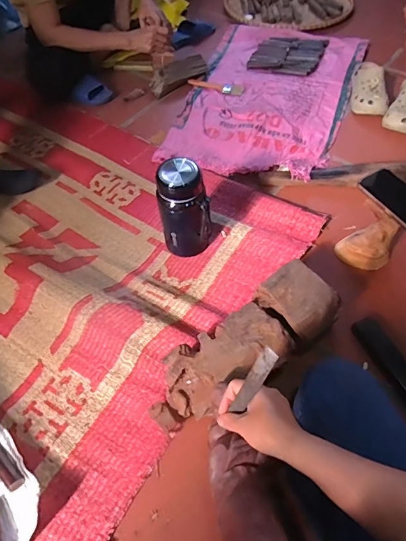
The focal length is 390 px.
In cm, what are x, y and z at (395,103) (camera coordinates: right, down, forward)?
(52.2, -45.4, 103.1)

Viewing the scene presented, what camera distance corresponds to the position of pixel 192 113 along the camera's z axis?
1138 mm

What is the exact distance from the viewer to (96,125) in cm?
114.4

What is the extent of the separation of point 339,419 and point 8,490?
52.2 cm

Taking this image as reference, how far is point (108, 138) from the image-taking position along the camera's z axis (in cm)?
111.1

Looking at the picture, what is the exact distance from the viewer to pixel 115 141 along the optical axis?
1.101 meters

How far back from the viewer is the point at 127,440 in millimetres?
662

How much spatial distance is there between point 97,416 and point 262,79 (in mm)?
1088

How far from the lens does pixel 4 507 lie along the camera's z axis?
0.618 metres

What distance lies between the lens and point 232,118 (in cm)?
111.2

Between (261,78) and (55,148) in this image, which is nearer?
(55,148)

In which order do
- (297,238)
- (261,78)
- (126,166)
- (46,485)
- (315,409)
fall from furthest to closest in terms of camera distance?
(261,78) > (126,166) > (297,238) > (46,485) > (315,409)

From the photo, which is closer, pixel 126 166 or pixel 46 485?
pixel 46 485

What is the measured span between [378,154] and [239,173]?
43.1 cm

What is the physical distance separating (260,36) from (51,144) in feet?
2.641

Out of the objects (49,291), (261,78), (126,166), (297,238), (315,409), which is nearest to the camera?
(315,409)

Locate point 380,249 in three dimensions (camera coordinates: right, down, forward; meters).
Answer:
(0.358, -0.043, 0.770)

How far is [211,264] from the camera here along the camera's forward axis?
86.1 cm

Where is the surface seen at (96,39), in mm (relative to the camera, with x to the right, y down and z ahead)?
(-321, -698, 1179)

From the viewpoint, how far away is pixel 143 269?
2.770 ft

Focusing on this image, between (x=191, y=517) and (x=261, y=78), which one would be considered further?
(x=261, y=78)

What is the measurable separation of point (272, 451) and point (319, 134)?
2.864ft

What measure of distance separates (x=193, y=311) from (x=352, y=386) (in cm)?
33.6
